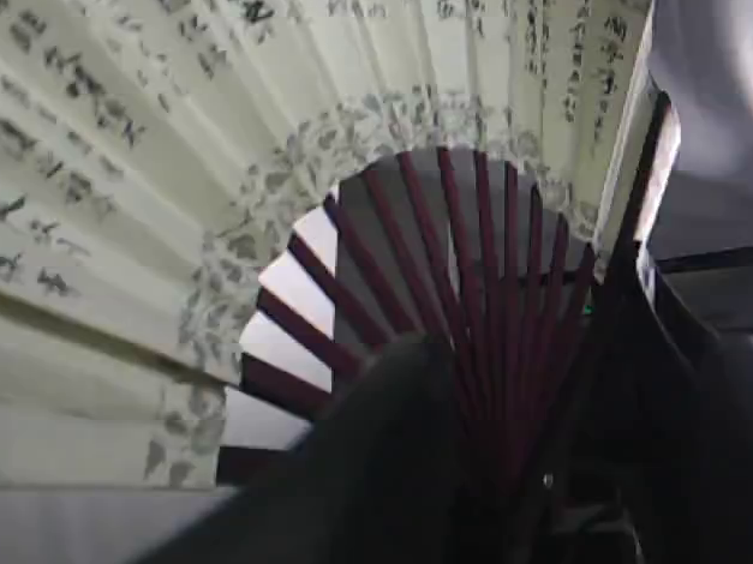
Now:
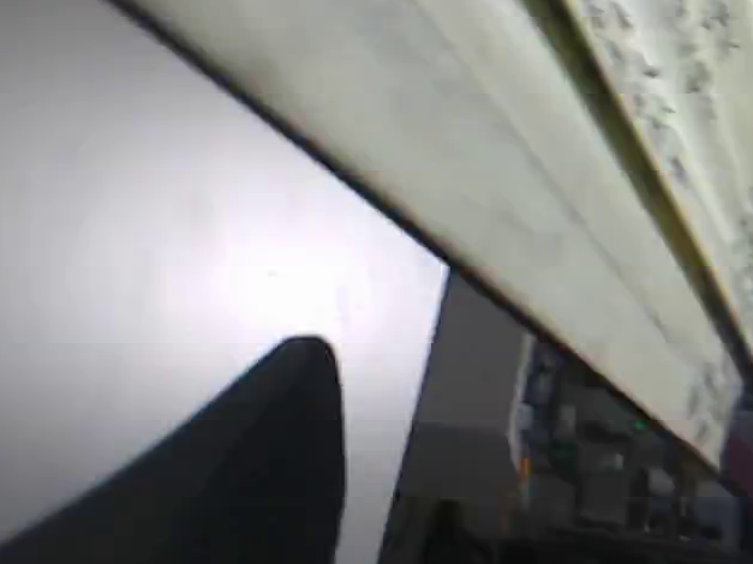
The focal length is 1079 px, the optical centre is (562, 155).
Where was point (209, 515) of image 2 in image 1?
on the gripper
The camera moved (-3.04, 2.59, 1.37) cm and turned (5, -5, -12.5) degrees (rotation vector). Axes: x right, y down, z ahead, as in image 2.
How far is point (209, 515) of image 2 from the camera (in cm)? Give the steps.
In image 1: it moves with the camera, so can't triangulate
Depth by eye: about 7.9 cm
